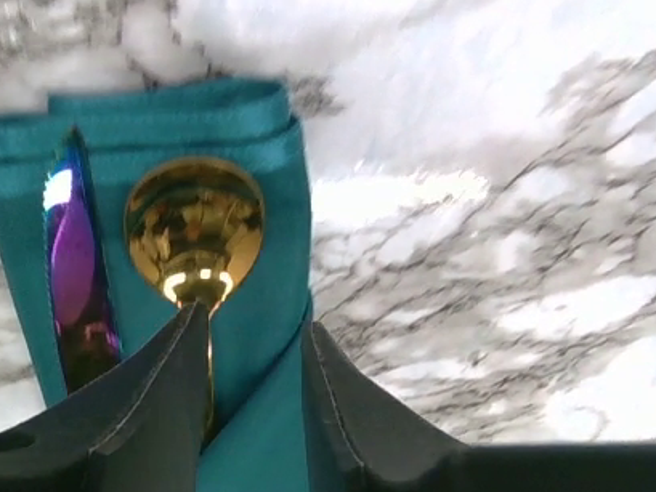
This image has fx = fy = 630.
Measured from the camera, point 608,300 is 262 millimetres away.
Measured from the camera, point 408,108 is 200 millimetres away.
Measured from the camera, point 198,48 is 172 millimetres away.
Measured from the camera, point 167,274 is 165 millimetres away.
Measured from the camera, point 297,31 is 179 millimetres away.
